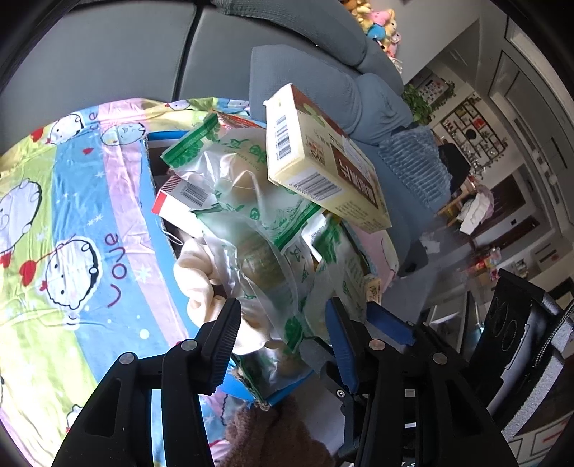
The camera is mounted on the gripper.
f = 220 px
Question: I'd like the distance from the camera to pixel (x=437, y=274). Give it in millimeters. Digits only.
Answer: 2176

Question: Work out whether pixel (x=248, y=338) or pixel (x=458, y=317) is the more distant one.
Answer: pixel (x=458, y=317)

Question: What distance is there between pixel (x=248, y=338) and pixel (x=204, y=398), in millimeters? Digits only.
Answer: 175

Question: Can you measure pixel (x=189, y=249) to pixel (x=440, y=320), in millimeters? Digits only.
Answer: 1460

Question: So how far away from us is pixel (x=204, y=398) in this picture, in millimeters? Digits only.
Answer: 226

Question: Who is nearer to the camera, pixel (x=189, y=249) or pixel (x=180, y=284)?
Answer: pixel (x=180, y=284)

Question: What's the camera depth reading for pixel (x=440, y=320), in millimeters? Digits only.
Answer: 1080

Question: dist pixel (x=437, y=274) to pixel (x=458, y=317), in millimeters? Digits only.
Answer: 1469

